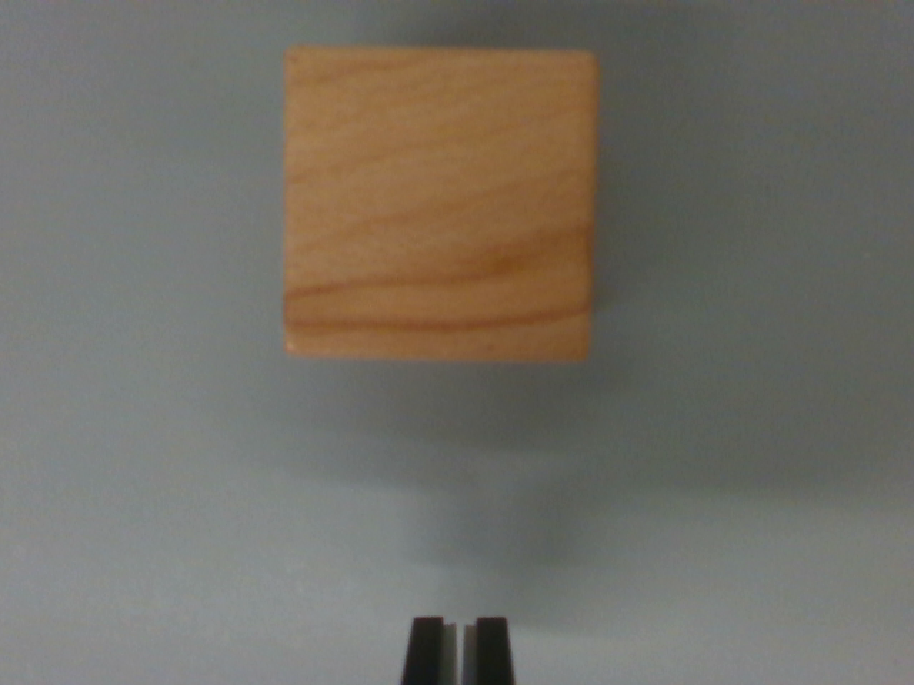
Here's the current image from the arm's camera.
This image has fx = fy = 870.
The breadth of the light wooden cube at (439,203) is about 43 millimeters.
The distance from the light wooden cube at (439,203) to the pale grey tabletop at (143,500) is 90 millimeters.
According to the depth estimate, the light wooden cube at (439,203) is 122 millimeters from the camera.
